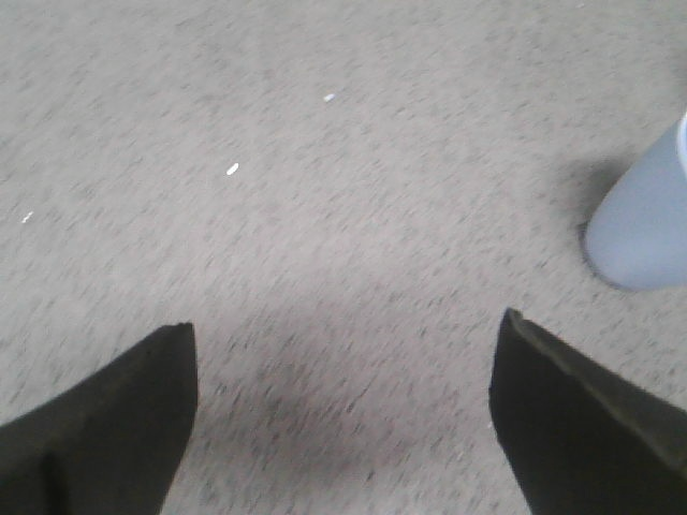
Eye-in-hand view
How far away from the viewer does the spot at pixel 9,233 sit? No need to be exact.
Approx. 28 cm
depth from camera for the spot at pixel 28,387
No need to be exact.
Approx. 25 cm
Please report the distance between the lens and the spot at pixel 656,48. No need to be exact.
Approx. 41 cm
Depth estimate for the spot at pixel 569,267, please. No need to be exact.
Approx. 32 cm
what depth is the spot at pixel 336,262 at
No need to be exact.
Approx. 30 cm
